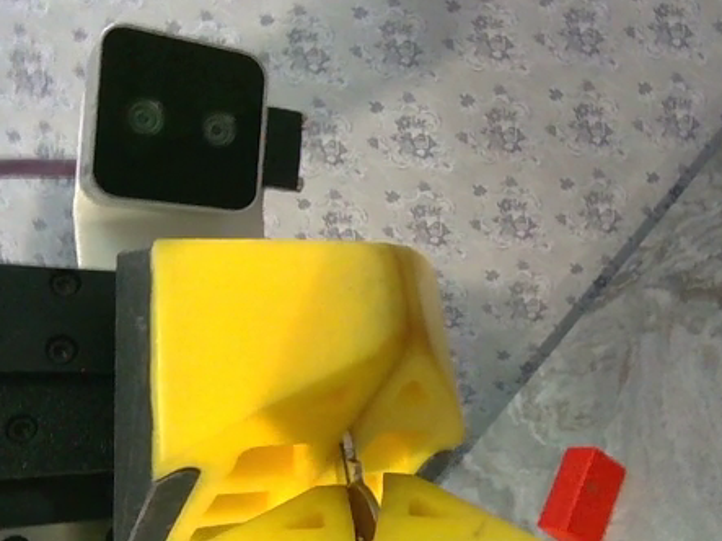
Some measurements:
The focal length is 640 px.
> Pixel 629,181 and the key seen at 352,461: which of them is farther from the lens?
It would be pixel 629,181.
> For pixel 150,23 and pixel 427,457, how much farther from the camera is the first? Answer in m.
About 0.486 metres.
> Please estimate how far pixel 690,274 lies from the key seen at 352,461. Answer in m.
It comes to 0.483 metres.
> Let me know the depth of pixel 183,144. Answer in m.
Estimated at 0.158 metres.
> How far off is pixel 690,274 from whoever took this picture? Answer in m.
It's roughly 0.500 metres from the lens.
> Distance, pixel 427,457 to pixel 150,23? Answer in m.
Estimated: 0.589 metres.
